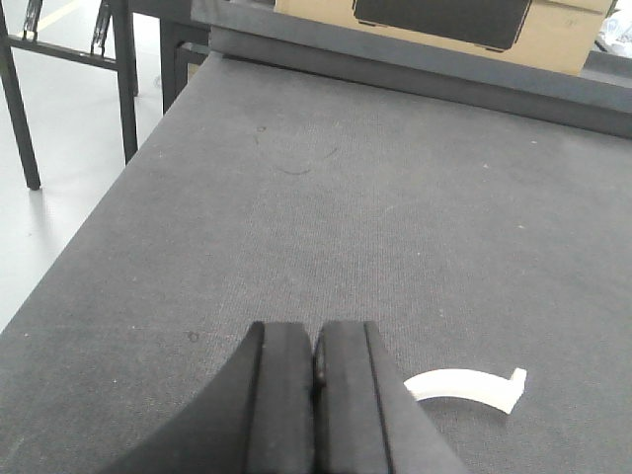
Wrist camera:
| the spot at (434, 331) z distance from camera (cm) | 41.5 |
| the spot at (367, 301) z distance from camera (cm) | 43.0 |
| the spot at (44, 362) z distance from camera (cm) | 34.4 |
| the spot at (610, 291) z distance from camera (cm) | 49.1 |
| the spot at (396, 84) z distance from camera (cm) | 78.9 |
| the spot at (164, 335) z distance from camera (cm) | 37.3 |
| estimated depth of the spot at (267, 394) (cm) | 8.4 |
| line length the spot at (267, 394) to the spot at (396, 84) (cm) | 76.4 |
